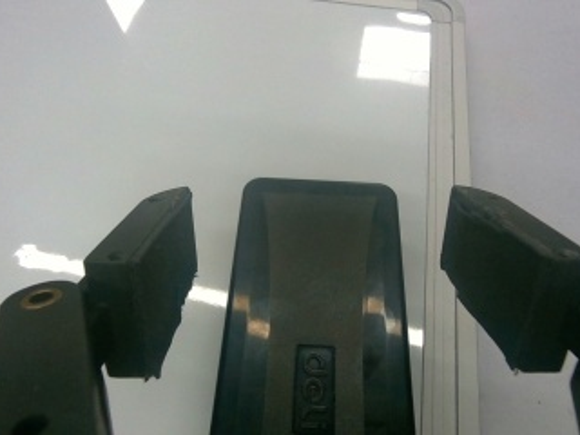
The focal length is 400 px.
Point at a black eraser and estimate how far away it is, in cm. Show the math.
Pixel: (314, 299)
Opposite edges: (229, 306), (405, 306)
Span in pixels = 405 − 229 = 176 px
Physical span ≈ 4.8 cm
Distance from the camera = focal length × physical span / span in pixels = 400 × 4.8 / 176 = 10.9 cm
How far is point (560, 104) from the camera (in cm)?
19.8
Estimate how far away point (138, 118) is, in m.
0.181
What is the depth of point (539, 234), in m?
0.076
